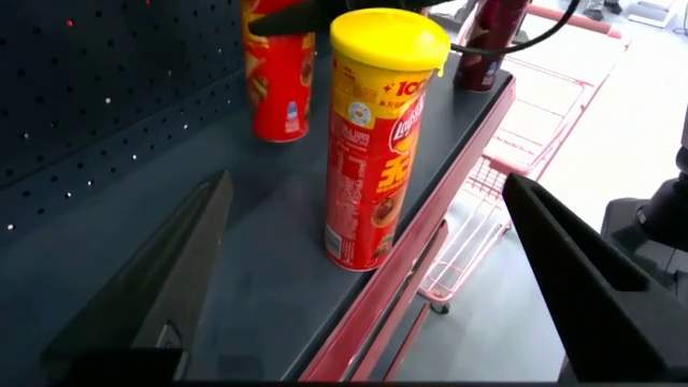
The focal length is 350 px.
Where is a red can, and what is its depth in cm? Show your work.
Location: (277, 55)
Endpoints: (246, 71), (312, 71)
Span in pixels = 312 - 246 = 66 px
Physical span: about 6.6 cm
Distance = focal length * physical span / span in pixels = 350 * 6.6 / 66 = 35.0 cm
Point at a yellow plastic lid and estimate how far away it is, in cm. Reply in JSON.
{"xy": [388, 38], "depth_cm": 20.6}
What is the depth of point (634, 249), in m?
0.491
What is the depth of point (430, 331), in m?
1.273
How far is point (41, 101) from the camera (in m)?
0.311
